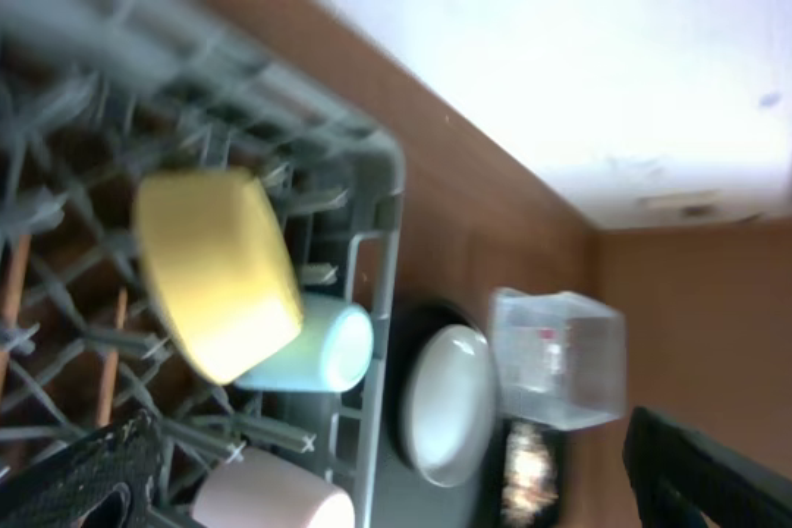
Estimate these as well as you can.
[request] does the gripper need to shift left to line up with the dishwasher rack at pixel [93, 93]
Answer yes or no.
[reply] yes
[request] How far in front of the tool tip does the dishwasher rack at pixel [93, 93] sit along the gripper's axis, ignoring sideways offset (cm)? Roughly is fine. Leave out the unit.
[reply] 22
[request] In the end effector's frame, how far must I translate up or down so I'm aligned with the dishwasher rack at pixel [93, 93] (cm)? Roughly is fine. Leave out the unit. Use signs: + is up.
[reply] 4
